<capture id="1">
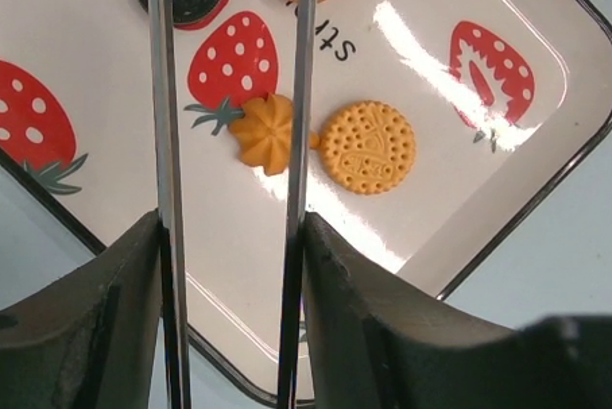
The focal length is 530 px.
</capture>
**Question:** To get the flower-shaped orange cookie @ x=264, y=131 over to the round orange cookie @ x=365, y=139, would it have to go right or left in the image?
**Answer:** Right.

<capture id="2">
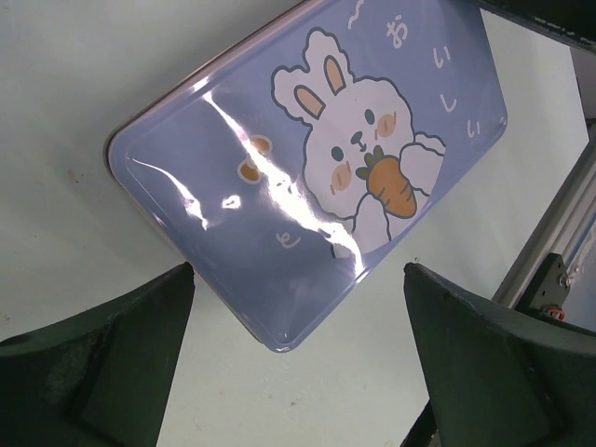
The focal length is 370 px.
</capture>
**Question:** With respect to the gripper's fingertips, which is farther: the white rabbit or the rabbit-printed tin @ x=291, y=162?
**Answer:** The white rabbit.

